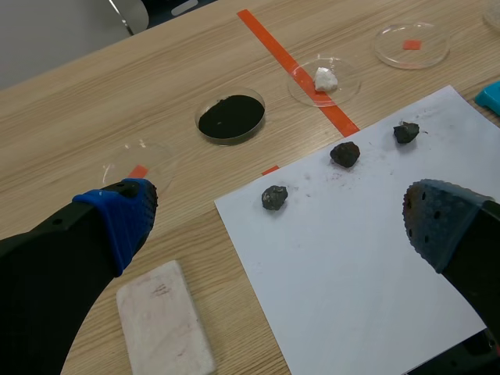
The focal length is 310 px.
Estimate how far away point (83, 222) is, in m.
0.079
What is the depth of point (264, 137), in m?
0.363
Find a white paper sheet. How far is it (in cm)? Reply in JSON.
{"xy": [355, 305], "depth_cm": 25.2}
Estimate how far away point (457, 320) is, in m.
0.234
